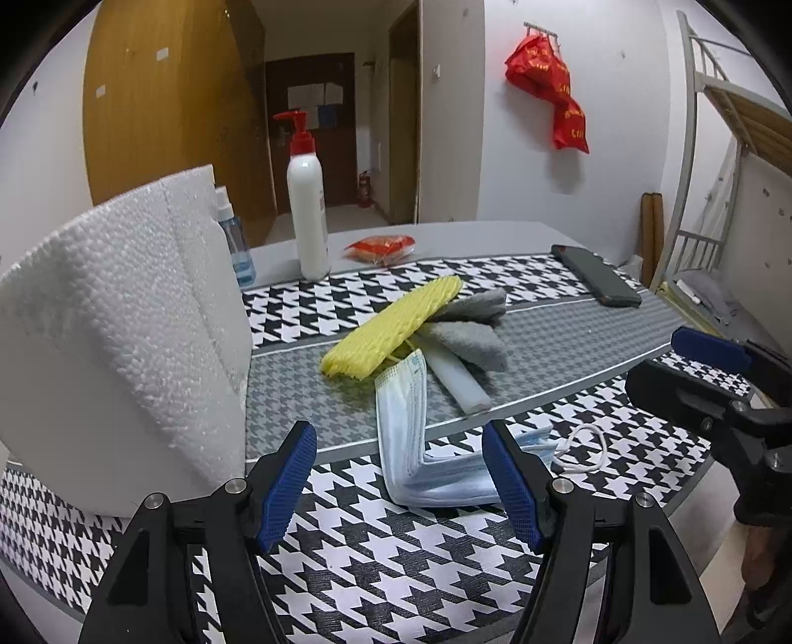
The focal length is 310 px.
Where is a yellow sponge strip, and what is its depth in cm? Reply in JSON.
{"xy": [361, 351], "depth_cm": 20.2}
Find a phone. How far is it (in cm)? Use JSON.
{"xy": [600, 278], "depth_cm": 33.8}
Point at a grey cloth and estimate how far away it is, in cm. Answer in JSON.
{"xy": [471, 341], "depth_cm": 20.2}
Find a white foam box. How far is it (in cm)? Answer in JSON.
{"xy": [147, 318], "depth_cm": 8.1}
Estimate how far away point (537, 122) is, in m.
1.023
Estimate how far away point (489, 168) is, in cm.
114.7
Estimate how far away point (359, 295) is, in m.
0.315
